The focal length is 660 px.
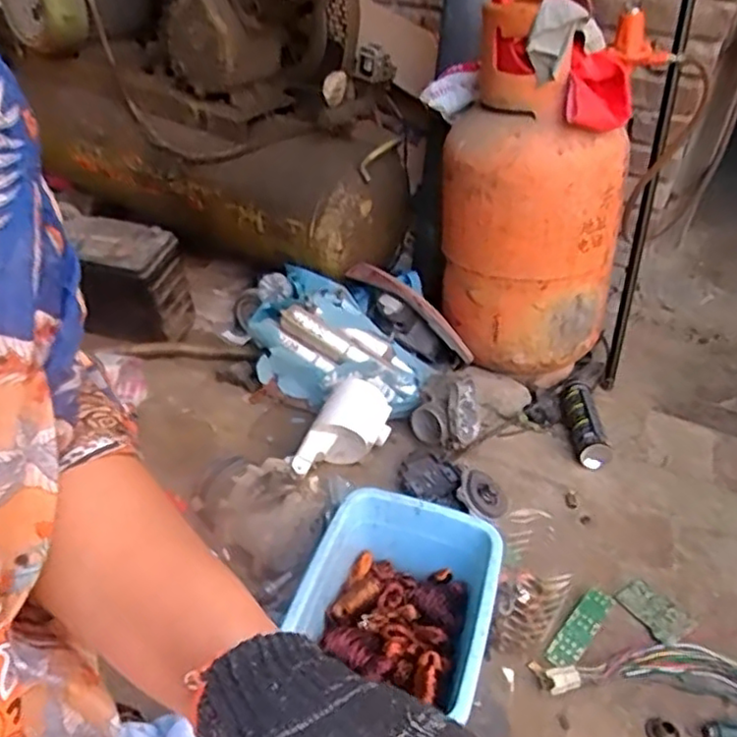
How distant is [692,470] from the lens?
1114 millimetres

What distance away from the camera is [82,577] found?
29.5 centimetres

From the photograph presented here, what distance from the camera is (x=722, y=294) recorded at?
1.459 metres

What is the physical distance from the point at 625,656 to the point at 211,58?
1162 mm

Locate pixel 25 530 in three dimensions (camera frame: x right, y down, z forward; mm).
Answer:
(-152, 72, 288)

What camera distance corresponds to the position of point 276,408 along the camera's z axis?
45.84 inches

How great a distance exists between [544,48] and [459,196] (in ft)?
0.821

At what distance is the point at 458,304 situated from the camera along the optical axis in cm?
122.0

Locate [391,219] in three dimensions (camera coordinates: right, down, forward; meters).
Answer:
(0.046, -0.293, 1.305)

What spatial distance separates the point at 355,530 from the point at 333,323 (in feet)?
1.447

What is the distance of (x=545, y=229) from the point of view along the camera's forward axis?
3.507 feet

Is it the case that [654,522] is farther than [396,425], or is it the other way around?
[396,425]

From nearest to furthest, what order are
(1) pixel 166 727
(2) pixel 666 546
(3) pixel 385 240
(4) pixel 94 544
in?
(4) pixel 94 544
(1) pixel 166 727
(2) pixel 666 546
(3) pixel 385 240

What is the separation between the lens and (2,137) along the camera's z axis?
0.742 ft

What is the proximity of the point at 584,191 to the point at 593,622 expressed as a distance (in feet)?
2.121

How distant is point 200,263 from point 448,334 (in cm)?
74.7

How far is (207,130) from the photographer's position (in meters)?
1.280

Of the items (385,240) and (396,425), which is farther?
(385,240)

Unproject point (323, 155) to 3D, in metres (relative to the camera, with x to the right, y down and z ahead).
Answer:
(-0.082, -0.387, 1.211)

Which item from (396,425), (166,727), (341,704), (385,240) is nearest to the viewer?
(341,704)

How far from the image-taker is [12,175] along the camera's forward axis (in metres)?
0.230

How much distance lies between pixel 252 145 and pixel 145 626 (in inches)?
44.55
